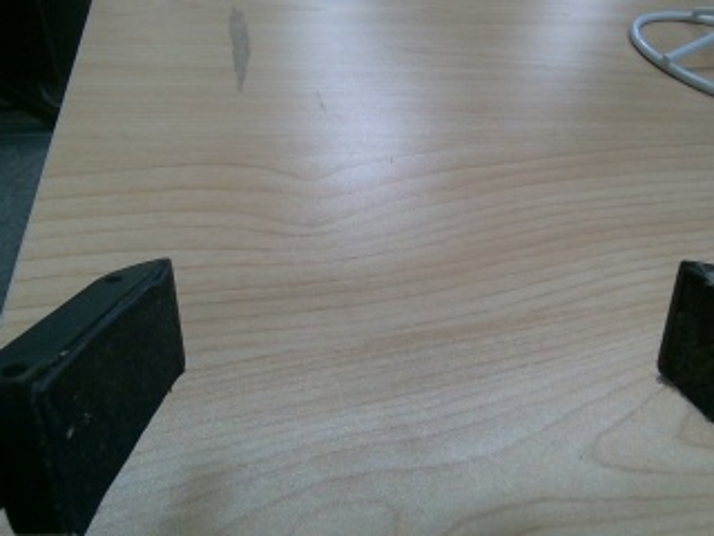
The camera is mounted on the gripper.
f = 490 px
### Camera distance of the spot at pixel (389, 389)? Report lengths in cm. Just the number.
12.9

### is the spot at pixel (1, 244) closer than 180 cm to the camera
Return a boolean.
true

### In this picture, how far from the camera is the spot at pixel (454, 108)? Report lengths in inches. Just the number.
9.0

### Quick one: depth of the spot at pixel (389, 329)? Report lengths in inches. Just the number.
5.6

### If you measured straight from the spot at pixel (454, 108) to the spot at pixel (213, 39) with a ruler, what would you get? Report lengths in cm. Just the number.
12.7

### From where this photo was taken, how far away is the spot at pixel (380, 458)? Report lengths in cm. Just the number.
11.7

